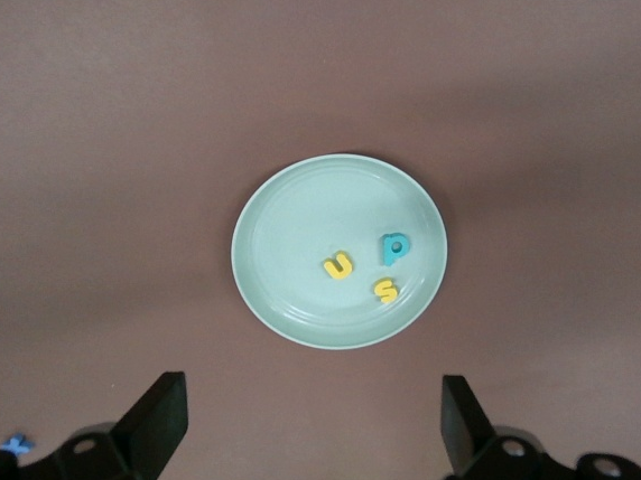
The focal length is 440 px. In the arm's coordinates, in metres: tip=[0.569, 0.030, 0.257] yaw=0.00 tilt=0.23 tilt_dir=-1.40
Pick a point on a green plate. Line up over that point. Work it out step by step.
Green plate: pixel (327, 205)
Spot straight below the gripper: (320, 200)
Error right in the picture ≈ 0.006 m
Error up in the picture ≈ -0.006 m
Picture right, in the arm's axes = (cos(yaw), sin(yaw)) = (cos(0.00), sin(0.00)) = (1.000, 0.000)
Picture up, in the arm's axes = (-sin(yaw), cos(yaw)) = (0.000, 1.000)
Move = error right · picture right + error up · picture up = 0.006 · (1.000, 0.000) + (-0.006) · (0.000, 1.000) = (0.006, -0.006) m
Goal = tip + move = (0.569, 0.030) + (0.006, -0.006) = (0.575, 0.024) m
Distance to move = √(0.006² + (-0.006)²) = 0.008 m
Lined up before moving (within 0.02 m)? 0.008 < 0.02, so yes
